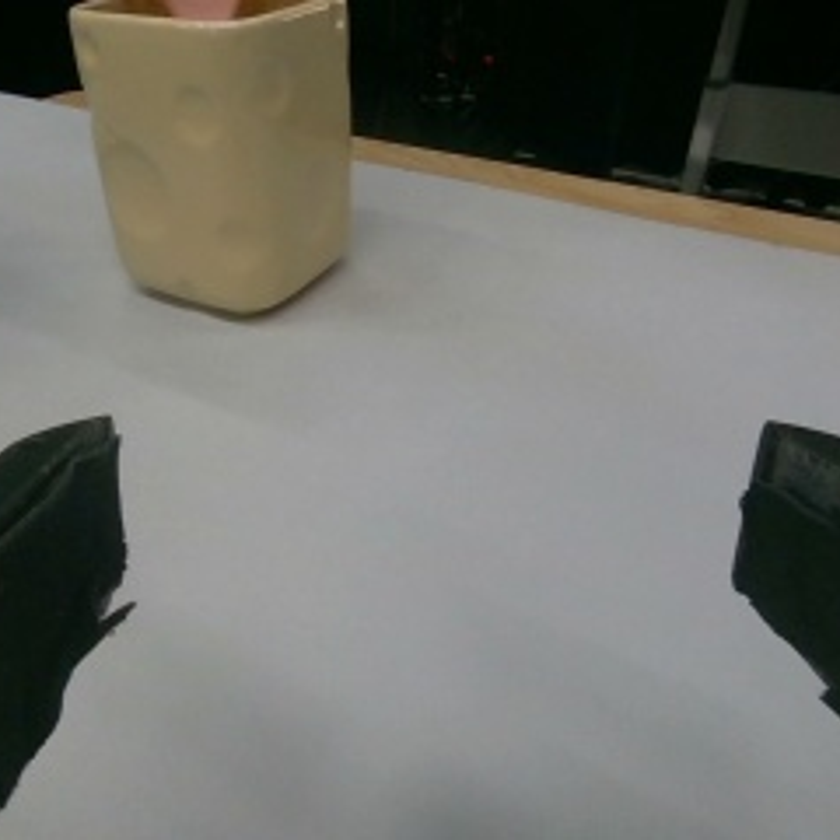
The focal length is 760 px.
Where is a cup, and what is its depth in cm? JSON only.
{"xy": [215, 96], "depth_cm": 25.2}
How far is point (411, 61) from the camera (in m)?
1.584
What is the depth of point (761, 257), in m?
0.349
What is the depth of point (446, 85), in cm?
174.6
